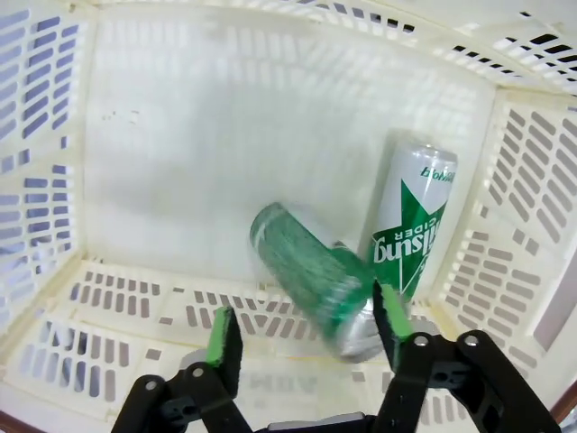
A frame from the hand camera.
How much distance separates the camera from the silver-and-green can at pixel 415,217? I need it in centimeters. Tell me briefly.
The distance between the lens and the silver-and-green can at pixel 415,217 is 23.4 centimeters.
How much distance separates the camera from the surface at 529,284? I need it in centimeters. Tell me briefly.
The distance between the lens and the surface at 529,284 is 19.1 centimeters.
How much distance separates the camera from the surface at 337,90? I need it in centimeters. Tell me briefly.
The distance between the lens and the surface at 337,90 is 24.0 centimeters.
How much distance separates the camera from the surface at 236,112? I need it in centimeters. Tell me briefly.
The distance between the lens and the surface at 236,112 is 24.3 centimeters.
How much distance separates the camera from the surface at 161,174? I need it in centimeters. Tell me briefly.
The distance between the lens and the surface at 161,174 is 25.9 centimeters.
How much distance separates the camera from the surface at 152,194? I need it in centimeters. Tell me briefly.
The distance between the lens and the surface at 152,194 is 26.5 centimeters.
